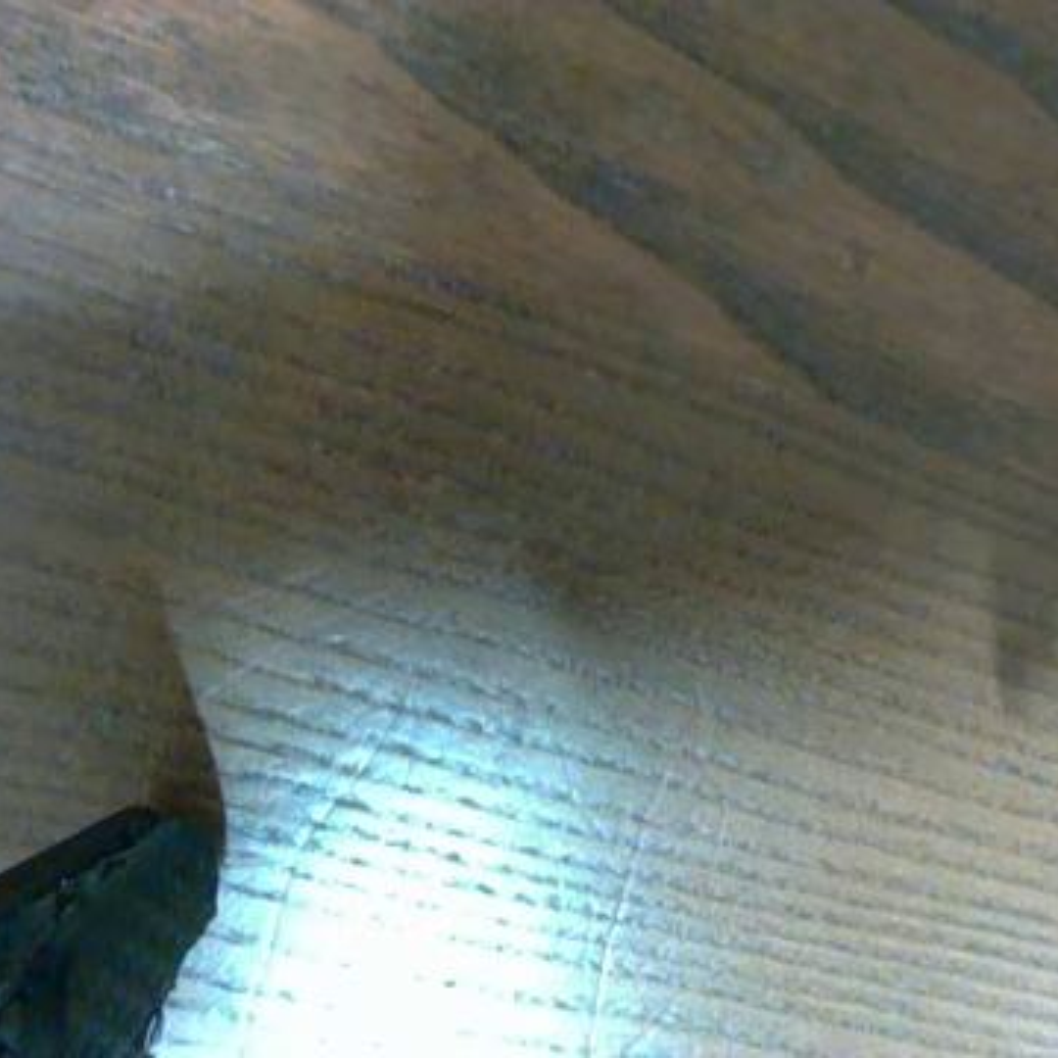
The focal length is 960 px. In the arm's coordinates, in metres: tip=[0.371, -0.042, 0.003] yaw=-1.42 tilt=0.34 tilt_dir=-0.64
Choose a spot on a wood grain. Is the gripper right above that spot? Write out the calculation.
Wood grain: at (809, 439)
Spot straight below the gripper: (615, 805)
Offset right in the picture ≈ 0.020 m
Offset up in the picture ≈ 0.041 m
Picture right, in the arm's axes = (cos(yaw), sin(yaw)) = (cos(-1.42), sin(-1.42)) = (0.150, -0.989)
Picture up, in the arm's axes = (-sin(yaw), cos(yaw)) = (0.989, 0.150)
Move = offset right * picture right + offset up * picture up = 0.020 * (0.150, -0.989) + 0.041 * (0.989, 0.150) = (0.044, -0.014) m
New position = tip + move = (0.371, -0.042) + (0.044, -0.014) = (0.415, -0.056) m
Distance to move = sqrt(0.044^2 + (-0.014)^2) = 0.046 m
Lined up (within 0.02 m)? 0.046 >= 0.02, so no
